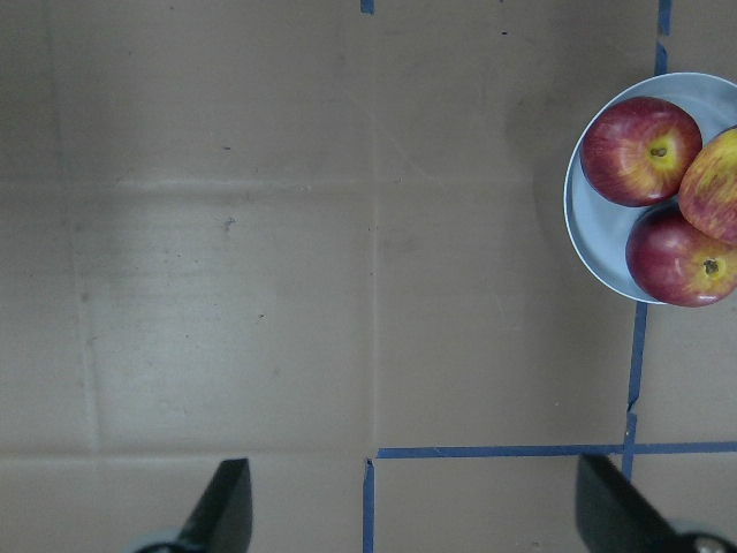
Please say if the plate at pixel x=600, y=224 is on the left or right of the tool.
I'd say right.

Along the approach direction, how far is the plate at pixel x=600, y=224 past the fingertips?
Roughly 11.4 inches ahead of the tips.

